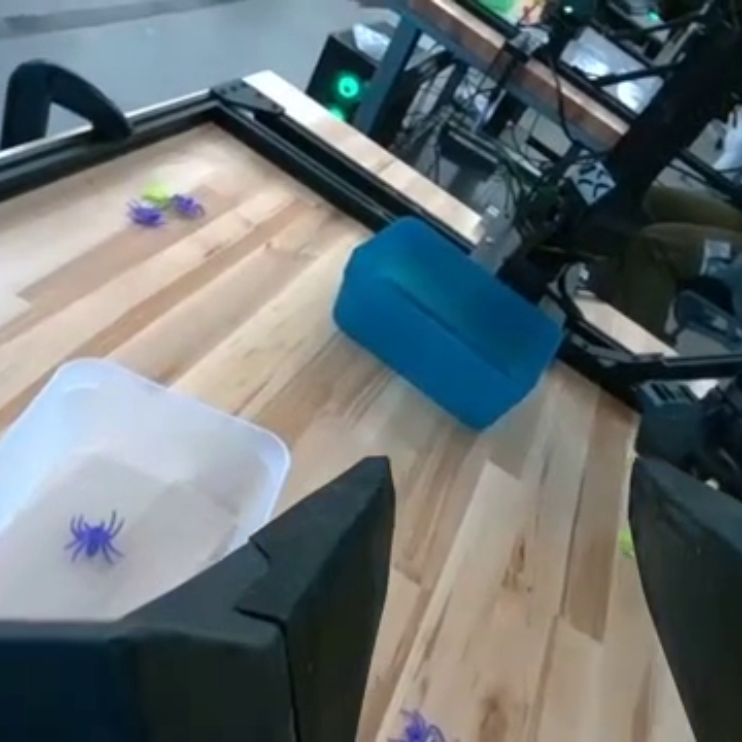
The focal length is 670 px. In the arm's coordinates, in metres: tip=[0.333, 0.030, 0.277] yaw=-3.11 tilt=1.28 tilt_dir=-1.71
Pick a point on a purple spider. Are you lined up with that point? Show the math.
Purple spider: at (97, 538)
Going straight down, the gripper lands: below the picture
Error right in the picture: about -0.079 m
Error up in the picture: about 0.147 m
Picture right, in the arm's axes = (cos(yaw), sin(yaw)) = (cos(-3.11), sin(-3.11)) = (-1.000, -0.032)
Picture up, in the arm's axes = (-sin(yaw), cos(yaw)) = (0.032, -1.000)
Move = error right * picture right + error up * picture up = -0.079 * (-1.000, -0.032) + 0.147 * (0.032, -1.000) = (0.084, -0.144) m
New position = tip + move = (0.333, 0.030) + (0.084, -0.144) = (0.417, -0.114) m
Distance to move = sqrt(0.084^2 + (-0.144)^2) = 0.167 m
Lined up (within 0.02 m)? 0.167 >= 0.02, so no
